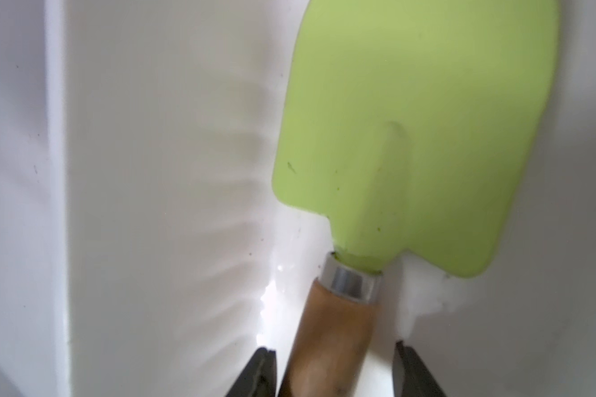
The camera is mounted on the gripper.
For the fingers to line up with the shovel at <423, 68>, the hand should shift 2.4 cm to the right.
In the gripper's forward direction, the gap from the tips to the shovel at <423, 68> measures 2.2 cm.
The up/down offset of the shovel at <423, 68> from the tool axis, in the gripper's frame, is 7.9 cm up.
